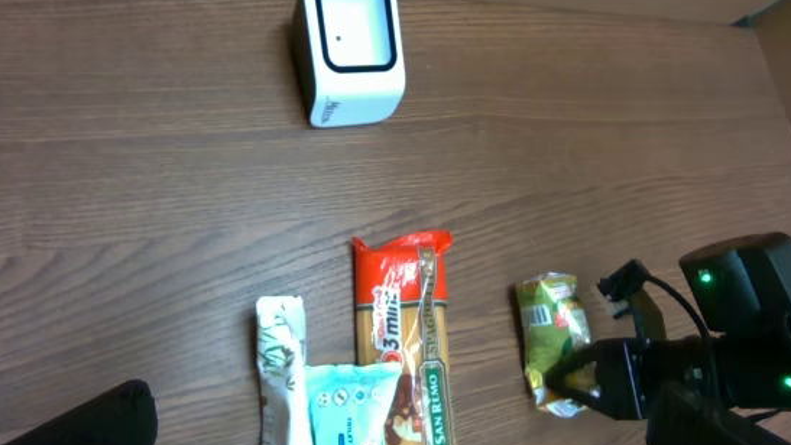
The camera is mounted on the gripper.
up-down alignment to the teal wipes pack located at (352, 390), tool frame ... down: 0.202 m
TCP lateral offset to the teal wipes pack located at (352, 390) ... left: 0.033 m
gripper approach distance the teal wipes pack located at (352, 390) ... 0.214 m
